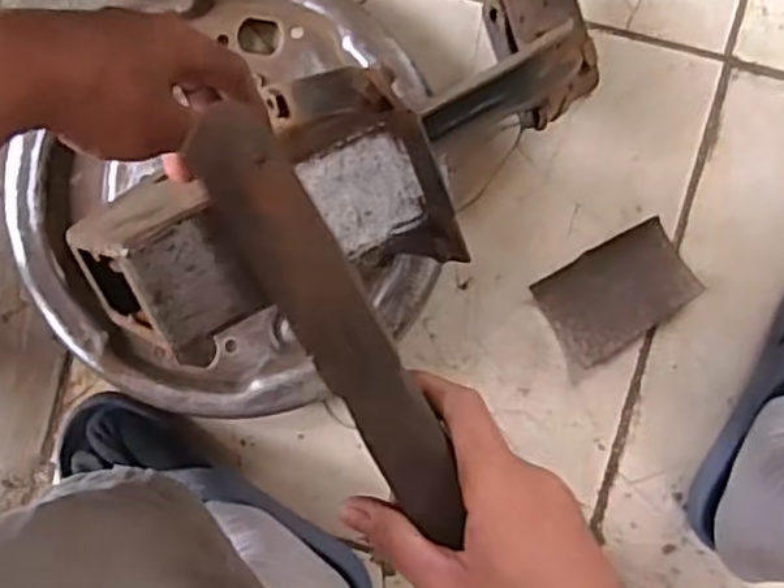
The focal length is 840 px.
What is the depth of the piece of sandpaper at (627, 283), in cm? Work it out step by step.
Endpoints: (553, 332), (680, 255)
Physical size ≈ 10.6 cm
Size in pixels = √((680 - 553)² + (332 - 255)²) = 149 px
Depth = focal length × physical size / size in pixels = 840 × 10.6 / 149 = 59.8 cm
